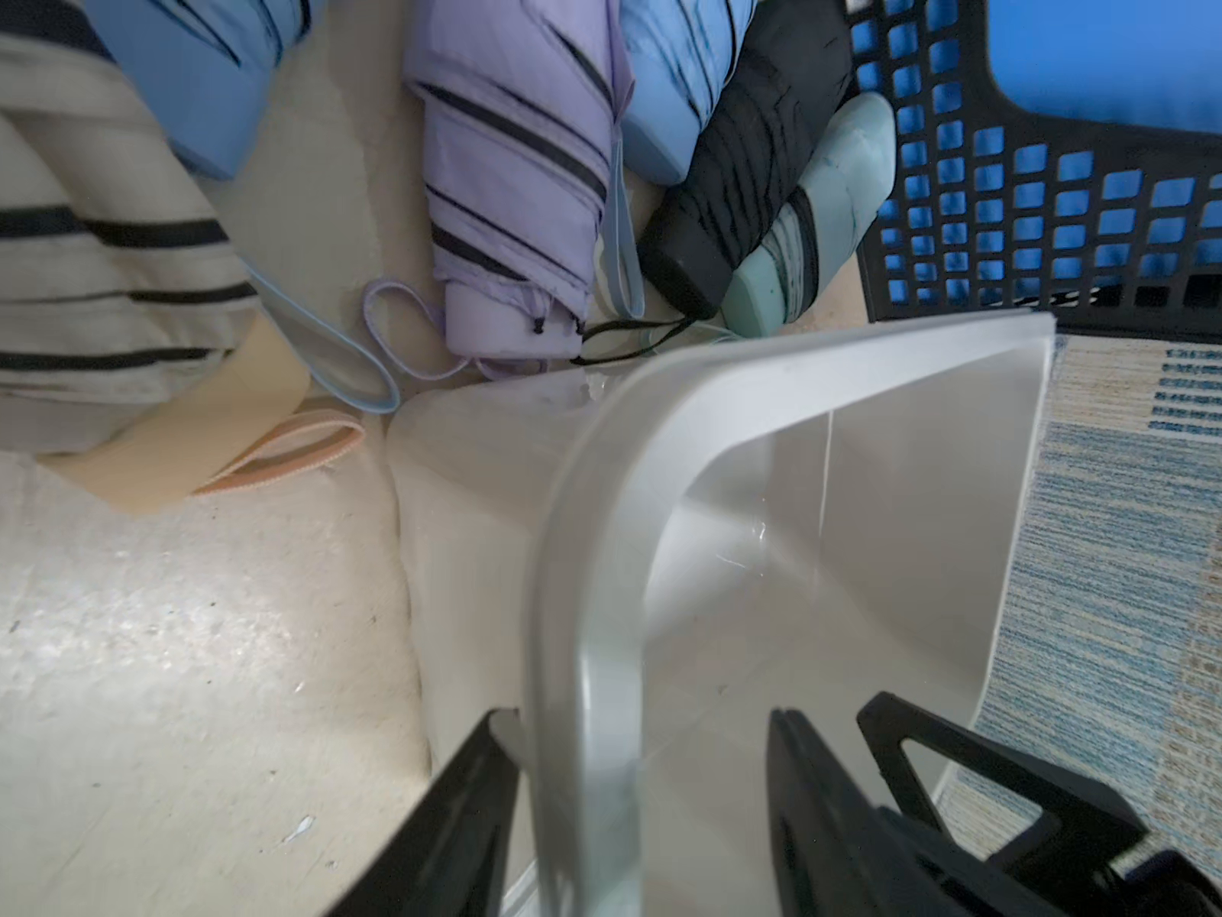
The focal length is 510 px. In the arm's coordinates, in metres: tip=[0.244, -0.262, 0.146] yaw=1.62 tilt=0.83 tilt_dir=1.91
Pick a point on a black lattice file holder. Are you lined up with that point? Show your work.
Black lattice file holder: pixel (1148, 231)
Spot straight below the gripper: (383, 529)
Offset right in the picture ≈ 0.355 m
Offset up in the picture ≈ 0.107 m
Picture right, in the arm's axes = (cos(yaw), sin(yaw)) = (cos(1.62), sin(1.62)) = (-0.049, 0.999)
Picture up, in the arm's axes = (-sin(yaw), cos(yaw)) = (-0.999, -0.049)
Move = offset right * picture right + offset up * picture up = 0.355 * (-0.049, 0.999) + 0.107 * (-0.999, -0.049) = (-0.124, 0.349) m
Target = tip + move = (0.244, -0.262) + (-0.124, 0.349) = (0.120, 0.087) m
Length of the move = sqrt((-0.124)^2 + 0.349^2) = 0.370 m
Lined up (within 0.02 m)? 0.370 >= 0.02, so no
